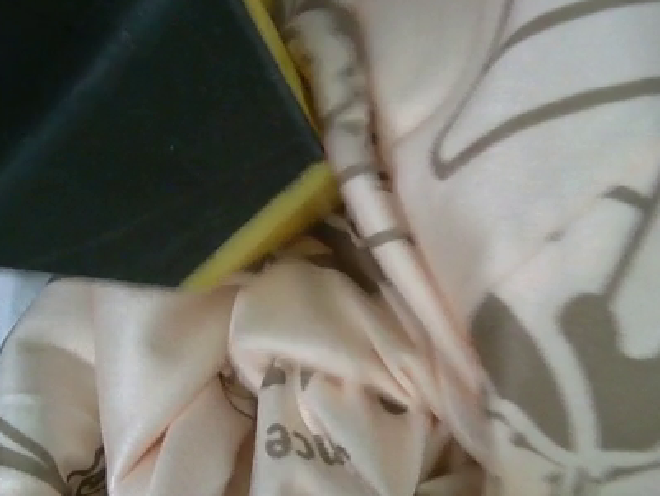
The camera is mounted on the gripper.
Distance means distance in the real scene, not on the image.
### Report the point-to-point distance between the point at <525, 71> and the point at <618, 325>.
roughly 3.1 cm

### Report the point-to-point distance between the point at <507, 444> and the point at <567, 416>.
roughly 0.8 cm

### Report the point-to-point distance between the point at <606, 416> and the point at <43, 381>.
roughly 9.5 cm

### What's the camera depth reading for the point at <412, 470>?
That's 8.8 cm.

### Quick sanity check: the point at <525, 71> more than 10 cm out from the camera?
No.

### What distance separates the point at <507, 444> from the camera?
Somewhere near 7.6 cm.

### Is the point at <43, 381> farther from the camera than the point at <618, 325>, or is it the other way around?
The more distant is the point at <43, 381>.

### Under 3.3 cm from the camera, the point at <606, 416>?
No.

